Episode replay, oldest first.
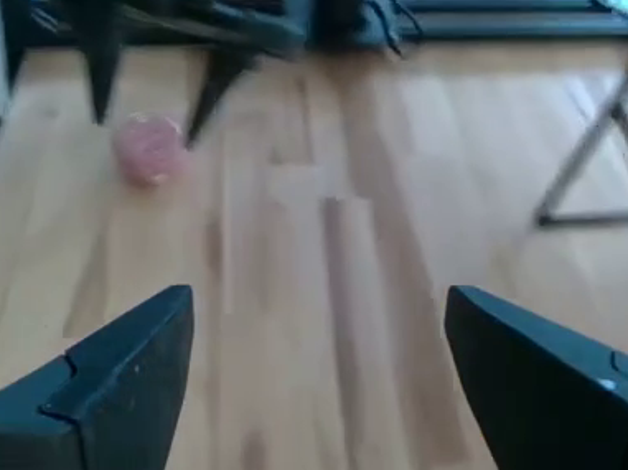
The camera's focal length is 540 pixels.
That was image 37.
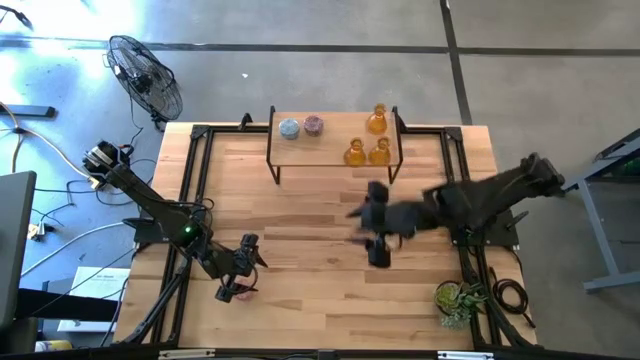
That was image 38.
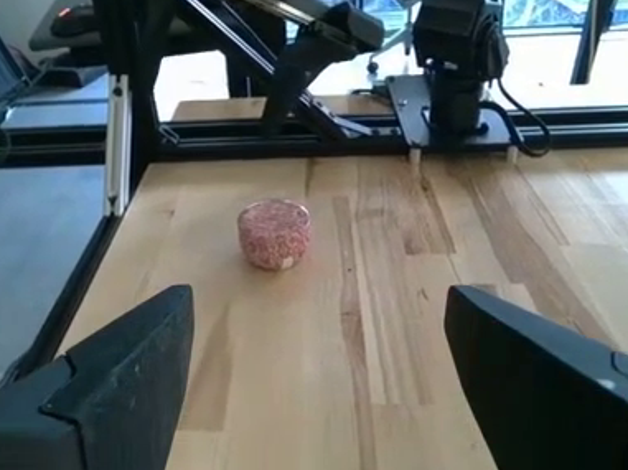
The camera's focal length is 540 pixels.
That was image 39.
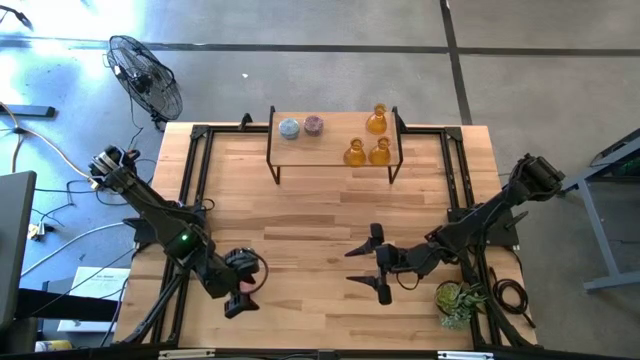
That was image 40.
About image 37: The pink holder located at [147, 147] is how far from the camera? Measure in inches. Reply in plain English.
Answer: 18.8 inches, roughly.
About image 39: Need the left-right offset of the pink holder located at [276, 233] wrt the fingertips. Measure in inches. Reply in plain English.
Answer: 0.5 inches left, roughly.
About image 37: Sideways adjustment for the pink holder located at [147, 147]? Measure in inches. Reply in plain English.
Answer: About 5.1 inches left.
